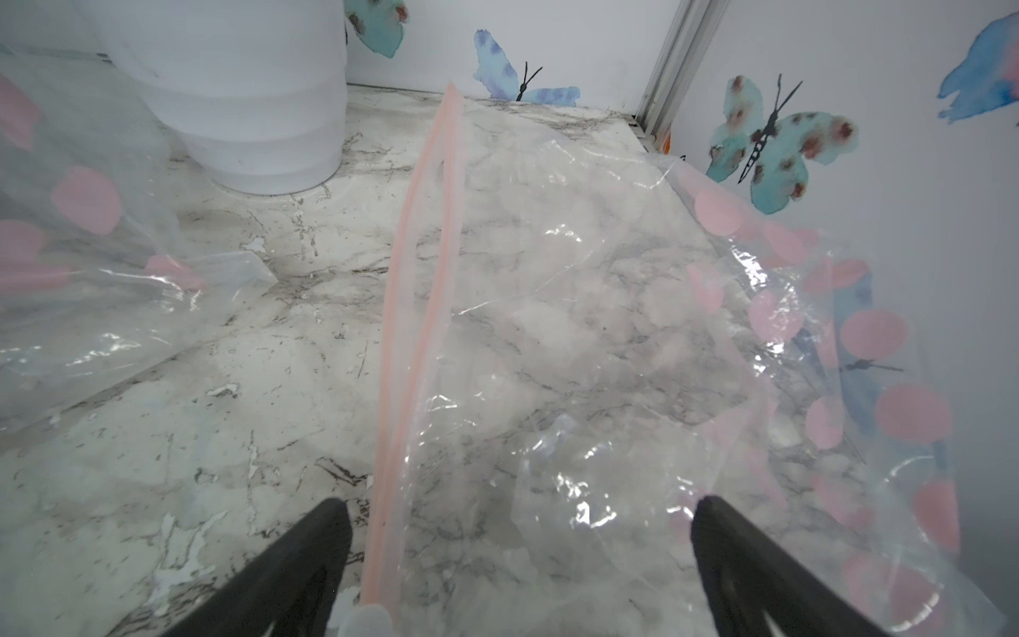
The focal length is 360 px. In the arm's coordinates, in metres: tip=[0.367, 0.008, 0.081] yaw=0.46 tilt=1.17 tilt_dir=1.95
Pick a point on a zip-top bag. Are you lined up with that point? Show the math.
Zip-top bag: at (551, 286)
Spot straight below the gripper: (482, 561)
Offset right in the image: about 0.037 m
Offset up in the image: about 0.149 m
Image right, in the arm's axes = (cos(yaw), sin(yaw)) = (cos(0.46), sin(0.46)) = (0.896, 0.444)
Image up, in the arm's axes = (-sin(yaw), cos(yaw)) = (-0.444, 0.896)
Move = offset right * image right + offset up * image up = 0.037 * (0.896, 0.444) + 0.149 * (-0.444, 0.896) = (-0.033, 0.150) m
Target = tip + move = (0.367, 0.008) + (-0.033, 0.150) = (0.334, 0.158) m
Distance to move = sqrt((-0.033)^2 + 0.150^2) = 0.154 m
Lined up (within 0.02 m)? 0.154 >= 0.02, so no
